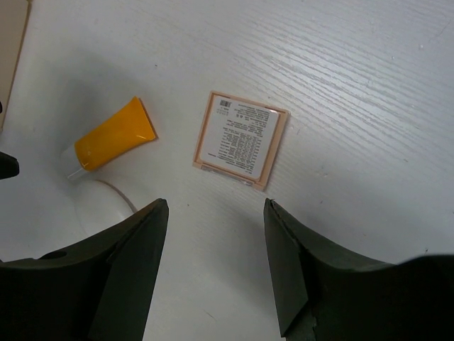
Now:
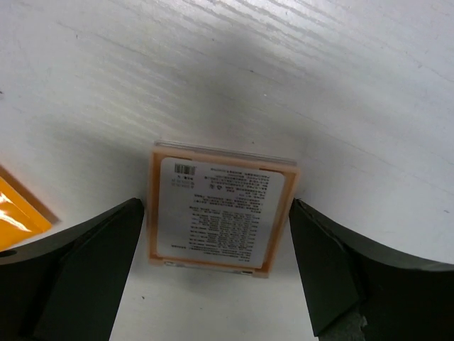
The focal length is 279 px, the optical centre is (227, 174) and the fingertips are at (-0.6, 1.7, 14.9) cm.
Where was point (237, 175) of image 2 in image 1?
[252, 109]
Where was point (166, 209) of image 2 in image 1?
[210, 128]
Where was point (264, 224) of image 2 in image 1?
[263, 146]
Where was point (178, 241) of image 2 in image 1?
[212, 150]
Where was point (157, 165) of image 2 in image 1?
[212, 100]
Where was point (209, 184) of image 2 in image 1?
[236, 114]
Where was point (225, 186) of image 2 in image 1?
[244, 116]
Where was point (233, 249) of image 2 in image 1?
[243, 162]
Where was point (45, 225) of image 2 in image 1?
[151, 136]
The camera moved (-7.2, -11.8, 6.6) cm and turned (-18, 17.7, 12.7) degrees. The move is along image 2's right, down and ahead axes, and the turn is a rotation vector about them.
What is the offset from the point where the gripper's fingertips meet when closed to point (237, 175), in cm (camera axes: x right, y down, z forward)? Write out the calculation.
In image 1: (252, 109)
Lens distortion: small
Corrected for the turn = (252, 109) rotated by (18, -17.7, -12.7) degrees = (133, 7)
Disparity in y = 7 - 175 = -168 px
Pixels from centre = 7 - 174 = -167 px
Depth = (focal length · move down - pixels from centre · move ahead) / disparity = (279 · (-11.8) - (-167) · 6.6) / (-168) = (-3292.2 - (-1102.2)) / (-168) = -2190 / (-168) = 13.0 cm
Right of the camera = (x - centre x) · depth / focal length = (237 - 227) · 13.0 / 279 = 0.5 cm
Down from the camera = (y - centre y) · depth / focal length = (175 - 174) · 13.0 / 279 = 0.0 cm
Offset = (right, down, depth) - fingertips = (0.5, 0.0, 13.0) - (-0.6, 1.7, 14.9) = (1.1, -1.7, -1.9) cm
Is that point where the fingertips would close? no
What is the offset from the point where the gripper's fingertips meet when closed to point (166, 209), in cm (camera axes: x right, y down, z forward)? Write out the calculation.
In image 1: (210, 128)
Lens distortion: small
Corrected for the turn = (210, 128) rotated by (18, -17.7, -12.7) degrees = (88, 38)
Disparity in y = 38 - 209 = -171 px
Pixels from centre = 38 - 174 = -136 px
Depth = (focal length · move down - pixels from centre · move ahead) / disparity = (279 · (-11.8) - (-136) · 6.6) / (-171) = (-3292.2 - (-897.6)) / (-171) = -2394.6 / (-171) = 14.0 cm
Right of the camera = (x - centre x) · depth / focal length = (166 - 227) · 14.0 / 279 = -3.1 cm
Down from the camera = (y - centre y) · depth / focal length = (209 - 174) · 14.0 / 279 = 1.8 cm
Offset = (right, down, depth) - fingertips = (-3.1, 1.8, 14.0) - (-0.6, 1.7, 14.9) = (-2.5, 0.1, -0.9) cm
Is that point where the fingertips would close? maybe
